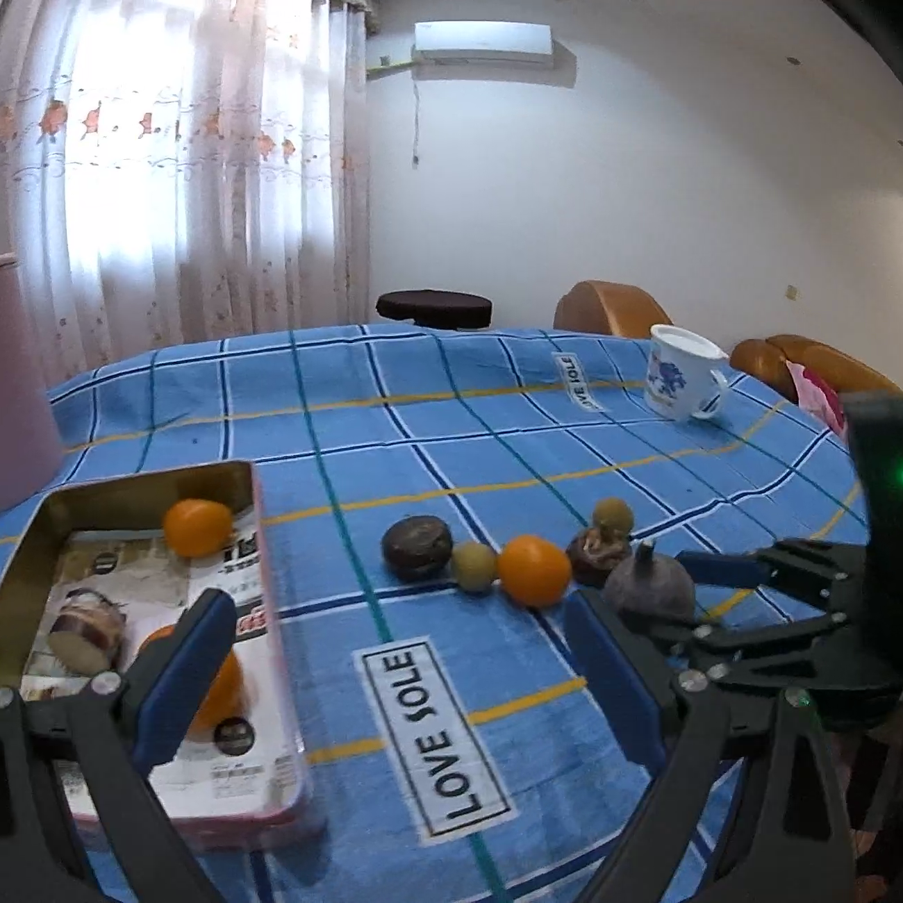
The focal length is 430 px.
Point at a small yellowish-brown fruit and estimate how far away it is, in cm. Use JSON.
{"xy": [473, 559], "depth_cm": 21.1}
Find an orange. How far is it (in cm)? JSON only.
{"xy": [535, 572], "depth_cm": 19.5}
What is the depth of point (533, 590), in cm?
19.4
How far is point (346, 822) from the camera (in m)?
0.115
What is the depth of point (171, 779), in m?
0.118
